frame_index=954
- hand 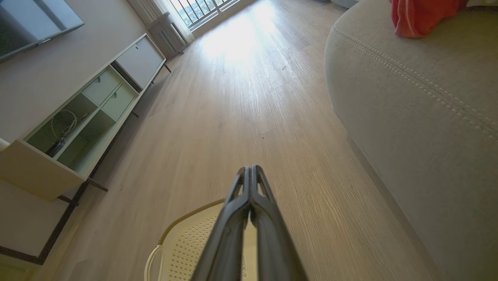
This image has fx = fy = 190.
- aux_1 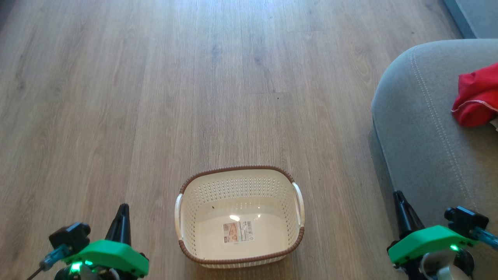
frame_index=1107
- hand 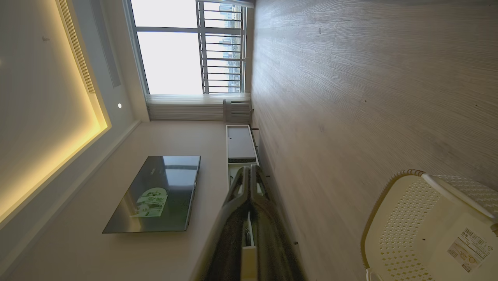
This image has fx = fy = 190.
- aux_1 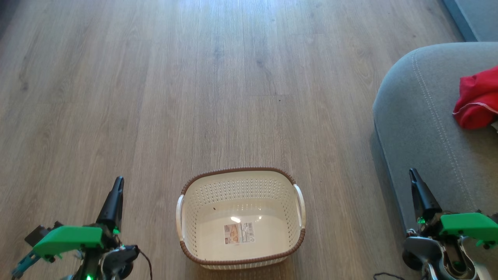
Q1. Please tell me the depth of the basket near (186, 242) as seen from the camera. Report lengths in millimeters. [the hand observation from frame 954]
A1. Roughly 504 millimeters.

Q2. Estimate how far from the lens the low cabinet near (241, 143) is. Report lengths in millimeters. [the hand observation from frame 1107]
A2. About 2411 millimeters.

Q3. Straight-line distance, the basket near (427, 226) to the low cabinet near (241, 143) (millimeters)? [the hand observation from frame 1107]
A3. Roughly 2069 millimeters in a straight line.

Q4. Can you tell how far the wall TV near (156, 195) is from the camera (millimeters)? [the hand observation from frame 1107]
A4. The depth is 2044 millimeters.

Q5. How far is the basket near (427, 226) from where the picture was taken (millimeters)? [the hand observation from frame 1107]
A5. 400 millimeters.

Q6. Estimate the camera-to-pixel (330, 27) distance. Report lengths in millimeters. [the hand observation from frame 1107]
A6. I'd say 872 millimeters.

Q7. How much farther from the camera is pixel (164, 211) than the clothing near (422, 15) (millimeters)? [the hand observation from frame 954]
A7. The gap is 651 millimeters.

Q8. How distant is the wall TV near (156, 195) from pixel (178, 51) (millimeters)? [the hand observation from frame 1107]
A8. Approximately 2854 millimeters.

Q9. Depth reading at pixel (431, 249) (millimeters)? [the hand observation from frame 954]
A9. Estimated at 260 millimeters.

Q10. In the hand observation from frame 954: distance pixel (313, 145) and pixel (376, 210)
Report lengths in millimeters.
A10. Roughly 270 millimeters.

